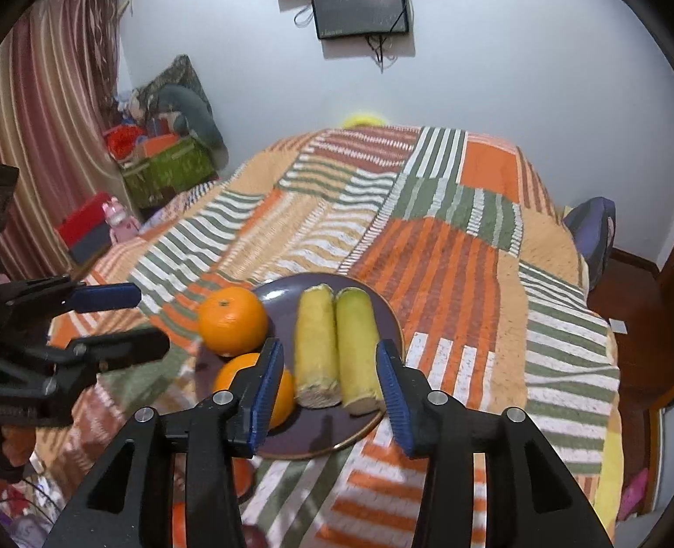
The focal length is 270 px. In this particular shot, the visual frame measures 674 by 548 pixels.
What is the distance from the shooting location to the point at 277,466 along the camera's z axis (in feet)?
0.517

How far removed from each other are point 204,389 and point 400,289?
22.0 cm

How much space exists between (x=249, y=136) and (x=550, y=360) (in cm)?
162.0

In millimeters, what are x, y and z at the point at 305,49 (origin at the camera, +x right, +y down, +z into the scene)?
(-135, -1056, 940)

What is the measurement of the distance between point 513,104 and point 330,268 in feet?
3.880

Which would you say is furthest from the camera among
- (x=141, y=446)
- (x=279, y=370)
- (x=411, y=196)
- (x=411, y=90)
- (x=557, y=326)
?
(x=411, y=90)

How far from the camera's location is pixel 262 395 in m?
0.078

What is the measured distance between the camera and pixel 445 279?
28.1 cm

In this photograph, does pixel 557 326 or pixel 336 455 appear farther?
pixel 557 326

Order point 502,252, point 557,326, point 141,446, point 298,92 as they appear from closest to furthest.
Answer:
1. point 141,446
2. point 557,326
3. point 502,252
4. point 298,92

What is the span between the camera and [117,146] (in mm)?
1089

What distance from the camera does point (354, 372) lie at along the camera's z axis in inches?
6.78

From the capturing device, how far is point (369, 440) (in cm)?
17.0

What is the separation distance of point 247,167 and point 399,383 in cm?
55.1

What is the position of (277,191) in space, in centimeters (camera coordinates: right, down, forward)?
(-10.2, -14.4, 44.7)

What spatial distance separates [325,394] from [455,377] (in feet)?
0.353

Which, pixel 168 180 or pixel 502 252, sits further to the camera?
pixel 168 180

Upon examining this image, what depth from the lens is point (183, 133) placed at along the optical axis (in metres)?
1.234

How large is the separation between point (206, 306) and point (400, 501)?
0.229 m

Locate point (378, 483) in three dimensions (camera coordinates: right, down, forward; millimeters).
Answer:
(31, 146, 146)

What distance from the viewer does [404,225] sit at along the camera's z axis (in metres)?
0.352

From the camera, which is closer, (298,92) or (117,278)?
(117,278)

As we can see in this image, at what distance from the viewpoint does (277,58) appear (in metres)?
0.996
